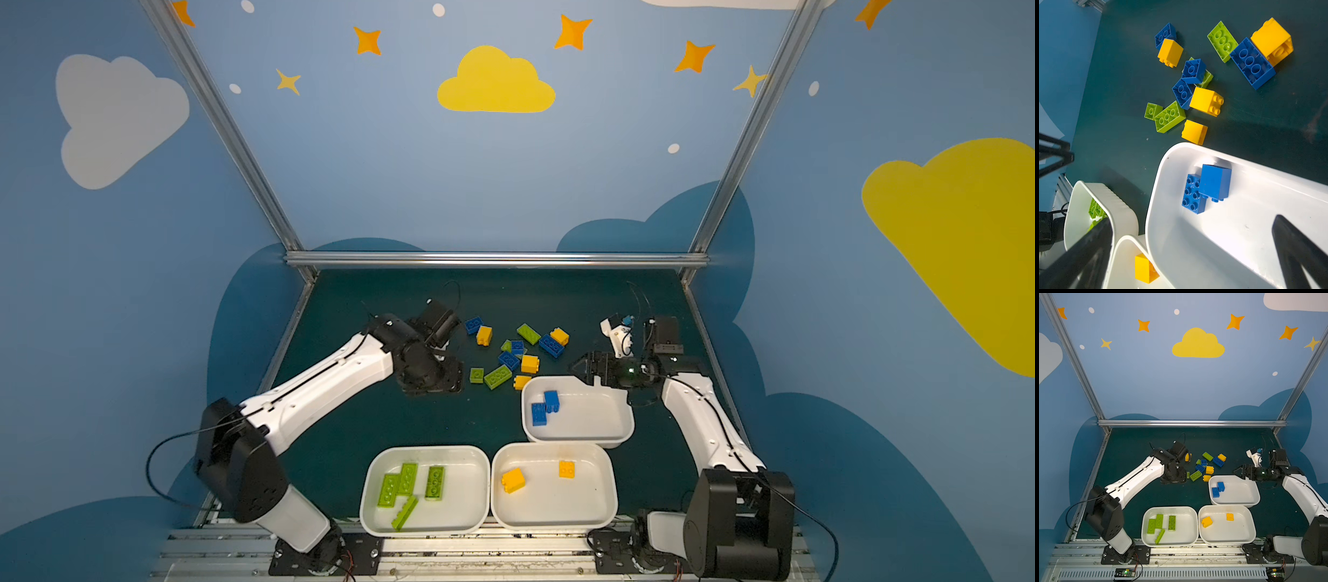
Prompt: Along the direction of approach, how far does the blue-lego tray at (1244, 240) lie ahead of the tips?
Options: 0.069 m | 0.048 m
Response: 0.069 m

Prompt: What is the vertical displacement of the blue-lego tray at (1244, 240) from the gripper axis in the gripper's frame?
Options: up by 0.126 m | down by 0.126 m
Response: down by 0.126 m

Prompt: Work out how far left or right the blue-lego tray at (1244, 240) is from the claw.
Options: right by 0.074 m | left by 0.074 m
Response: right by 0.074 m

